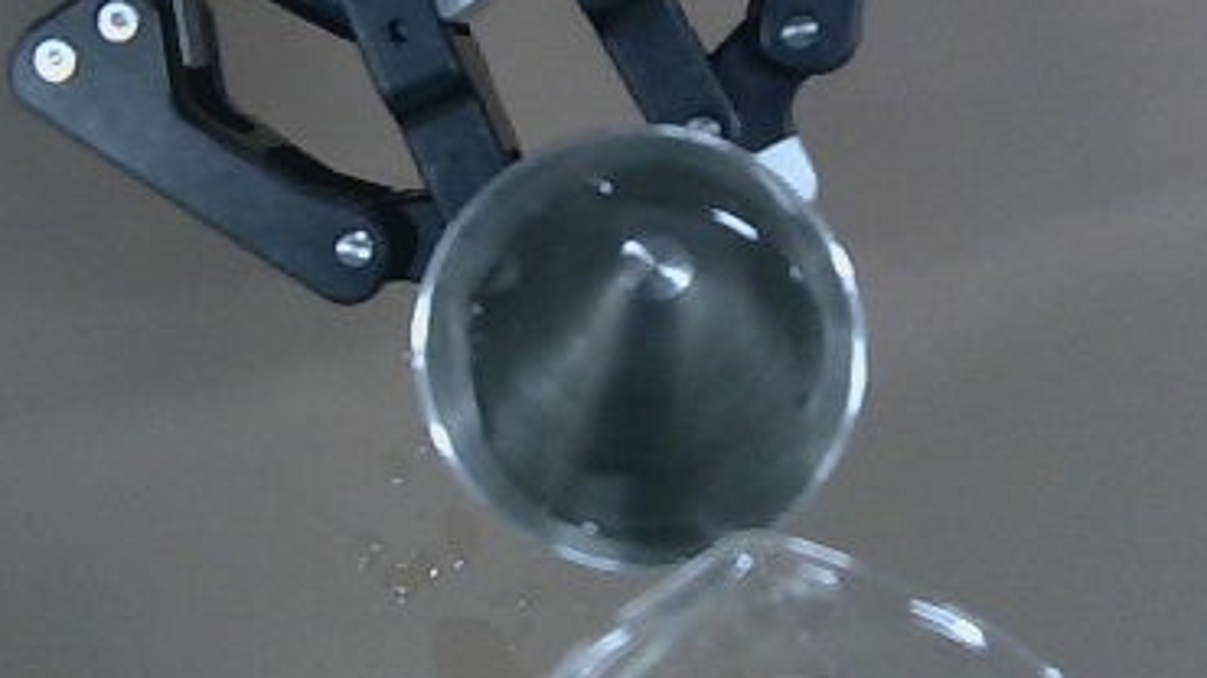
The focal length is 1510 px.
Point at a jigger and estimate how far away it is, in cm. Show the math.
Position in the image: (634, 314)
Edges: (428, 420), (849, 270)
Apparent size = √((849 - 428)² + (420 - 270)²) = 447 px
Real size ≈ 4.9 cm
Depth = focal length · real size / apparent size = 1510 · 4.9 / 447 = 16.6 cm
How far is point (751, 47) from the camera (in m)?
0.20
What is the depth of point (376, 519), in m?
0.37
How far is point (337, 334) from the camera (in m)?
0.38
